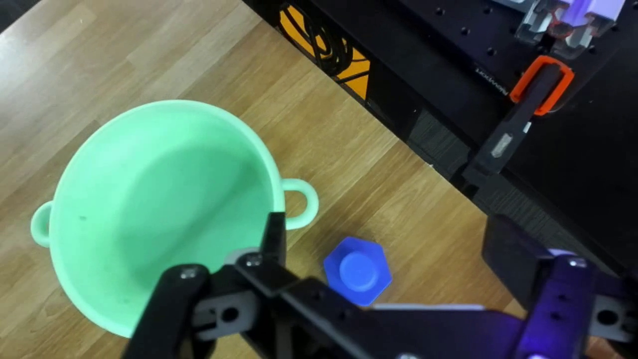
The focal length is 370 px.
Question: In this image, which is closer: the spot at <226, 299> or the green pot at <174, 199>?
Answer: The spot at <226, 299>.

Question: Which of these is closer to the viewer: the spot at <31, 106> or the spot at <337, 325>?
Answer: The spot at <337, 325>.

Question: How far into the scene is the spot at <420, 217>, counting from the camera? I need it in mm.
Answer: 274 mm.

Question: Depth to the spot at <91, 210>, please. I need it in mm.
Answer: 274 mm.

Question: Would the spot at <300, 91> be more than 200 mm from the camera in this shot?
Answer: Yes.

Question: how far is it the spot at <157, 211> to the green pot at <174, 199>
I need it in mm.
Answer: 16 mm.

